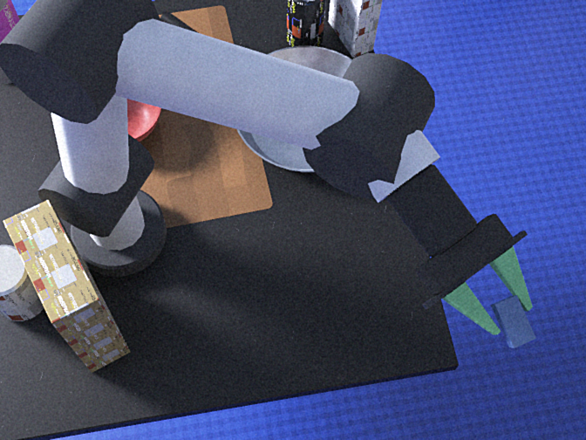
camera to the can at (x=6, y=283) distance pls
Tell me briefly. Somewhere near 102 centimetres.
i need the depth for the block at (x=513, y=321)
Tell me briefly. Looks like 79 centimetres.
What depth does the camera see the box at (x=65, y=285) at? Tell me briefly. It's about 91 centimetres away.
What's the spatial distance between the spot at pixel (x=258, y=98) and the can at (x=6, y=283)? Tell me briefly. About 49 centimetres apart.
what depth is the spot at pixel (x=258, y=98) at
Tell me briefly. Looks like 74 centimetres.
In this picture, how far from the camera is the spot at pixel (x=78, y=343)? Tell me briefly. 98 centimetres, roughly.
